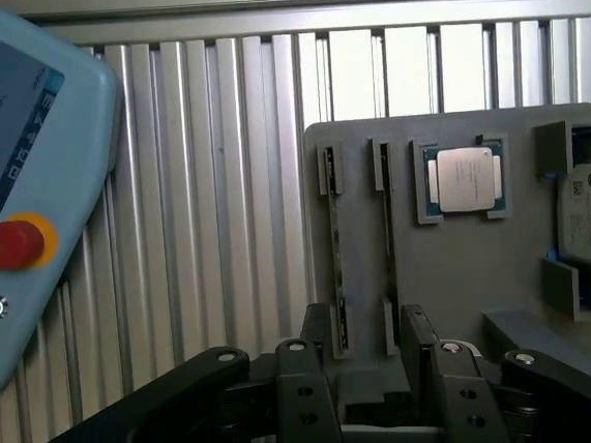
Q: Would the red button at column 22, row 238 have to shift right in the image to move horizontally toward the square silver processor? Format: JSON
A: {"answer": "yes"}
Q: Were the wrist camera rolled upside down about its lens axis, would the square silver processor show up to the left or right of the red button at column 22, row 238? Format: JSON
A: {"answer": "left"}
